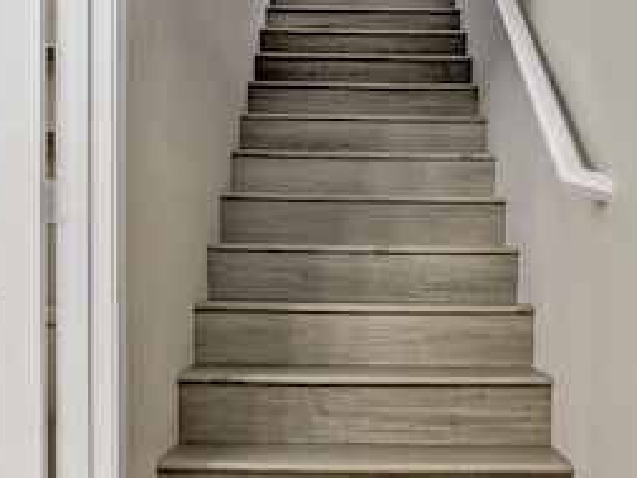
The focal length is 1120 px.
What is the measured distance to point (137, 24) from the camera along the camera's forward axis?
7.47ft

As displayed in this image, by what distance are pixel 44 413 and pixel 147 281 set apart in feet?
1.45

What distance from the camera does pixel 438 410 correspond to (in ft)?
8.77

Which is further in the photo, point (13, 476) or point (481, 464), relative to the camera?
point (481, 464)

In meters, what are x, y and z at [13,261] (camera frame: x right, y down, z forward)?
(-0.55, 0.04, 2.04)

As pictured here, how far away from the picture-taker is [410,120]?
154 inches

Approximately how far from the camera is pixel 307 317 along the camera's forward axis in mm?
2946

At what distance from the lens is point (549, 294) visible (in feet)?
8.98

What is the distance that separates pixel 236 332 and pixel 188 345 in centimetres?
14

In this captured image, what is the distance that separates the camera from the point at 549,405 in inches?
105

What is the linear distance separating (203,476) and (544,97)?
1.12m

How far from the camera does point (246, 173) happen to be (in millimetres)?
3649

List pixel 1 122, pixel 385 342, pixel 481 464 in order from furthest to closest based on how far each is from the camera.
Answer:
pixel 385 342 → pixel 481 464 → pixel 1 122

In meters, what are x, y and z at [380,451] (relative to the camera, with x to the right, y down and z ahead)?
(0.15, 0.50, 2.60)

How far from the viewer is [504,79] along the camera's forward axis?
355cm

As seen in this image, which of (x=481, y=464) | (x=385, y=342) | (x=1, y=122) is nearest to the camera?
(x=1, y=122)

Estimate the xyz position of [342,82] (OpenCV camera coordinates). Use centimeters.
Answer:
(10, -62, 447)

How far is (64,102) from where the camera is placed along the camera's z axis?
2.09 metres

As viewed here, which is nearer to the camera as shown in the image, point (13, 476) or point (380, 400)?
point (13, 476)

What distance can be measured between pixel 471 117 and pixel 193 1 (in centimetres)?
133

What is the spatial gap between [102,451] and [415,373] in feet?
3.03

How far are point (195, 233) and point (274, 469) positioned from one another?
0.80 m
